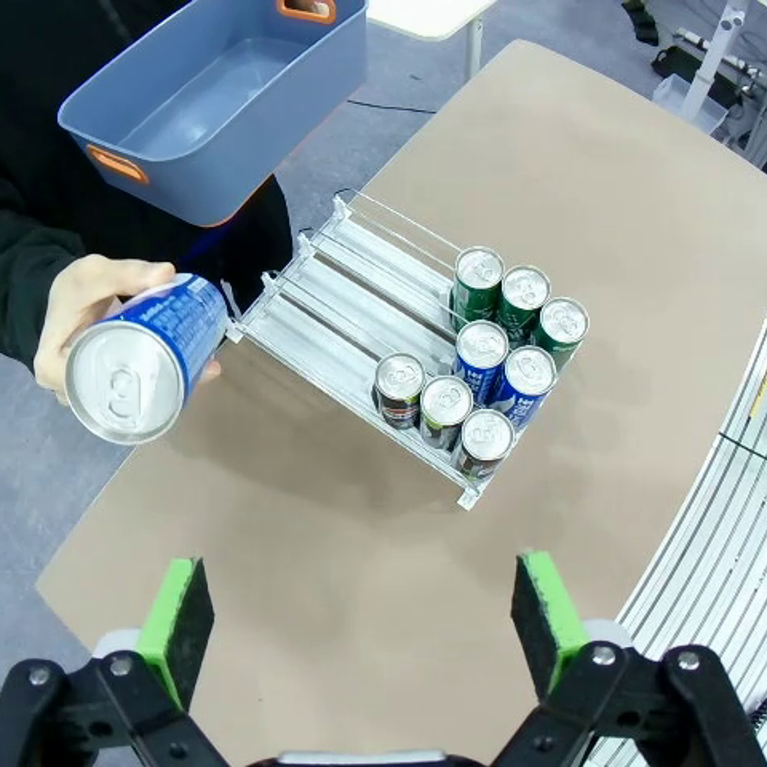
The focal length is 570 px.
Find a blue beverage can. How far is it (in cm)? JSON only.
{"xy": [526, 379], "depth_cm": 54.1}
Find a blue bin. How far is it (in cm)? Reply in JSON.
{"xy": [195, 112], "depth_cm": 55.2}
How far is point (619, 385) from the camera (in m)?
0.677
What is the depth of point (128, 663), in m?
0.092
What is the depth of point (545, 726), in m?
0.080
